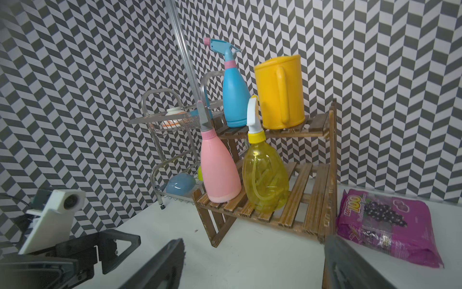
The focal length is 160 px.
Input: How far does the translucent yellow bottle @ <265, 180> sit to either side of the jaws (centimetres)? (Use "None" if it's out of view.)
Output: 3.5 cm right
